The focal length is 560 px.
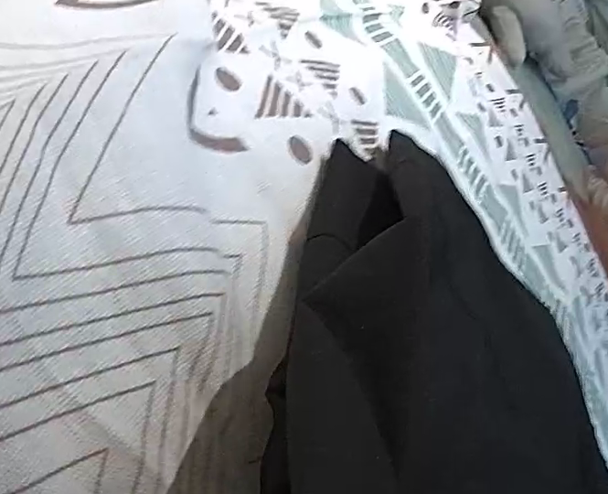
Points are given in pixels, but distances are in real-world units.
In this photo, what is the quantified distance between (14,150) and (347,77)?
246 millimetres

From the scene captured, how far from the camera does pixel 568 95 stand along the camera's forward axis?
4.463 ft

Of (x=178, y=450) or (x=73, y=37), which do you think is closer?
(x=178, y=450)

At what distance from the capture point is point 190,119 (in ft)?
0.603

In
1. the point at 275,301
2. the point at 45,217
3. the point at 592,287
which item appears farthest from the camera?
the point at 592,287

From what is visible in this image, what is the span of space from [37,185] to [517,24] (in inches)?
43.97

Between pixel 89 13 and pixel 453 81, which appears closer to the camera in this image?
pixel 89 13

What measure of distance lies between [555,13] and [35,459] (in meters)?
1.306

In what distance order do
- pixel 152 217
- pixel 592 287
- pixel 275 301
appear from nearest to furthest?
pixel 152 217
pixel 275 301
pixel 592 287

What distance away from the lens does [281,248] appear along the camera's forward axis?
0.197m

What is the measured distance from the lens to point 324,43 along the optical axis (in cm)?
33.6

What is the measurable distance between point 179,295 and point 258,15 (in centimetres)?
19.7

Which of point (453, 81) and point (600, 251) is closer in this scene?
point (453, 81)

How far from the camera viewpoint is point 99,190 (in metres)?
0.138

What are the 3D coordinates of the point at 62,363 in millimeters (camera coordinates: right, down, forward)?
(-52, 23, 113)

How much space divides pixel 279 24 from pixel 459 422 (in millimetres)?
227

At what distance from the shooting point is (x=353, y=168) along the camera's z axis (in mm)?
254

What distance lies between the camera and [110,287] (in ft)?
0.428

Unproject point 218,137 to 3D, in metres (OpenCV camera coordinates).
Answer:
(-0.030, -0.040, 0.201)

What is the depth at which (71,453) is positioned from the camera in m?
0.105

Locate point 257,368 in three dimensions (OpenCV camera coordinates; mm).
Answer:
(-14, 35, 161)

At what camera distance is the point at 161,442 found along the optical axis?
12.5 centimetres

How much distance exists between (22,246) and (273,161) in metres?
0.120
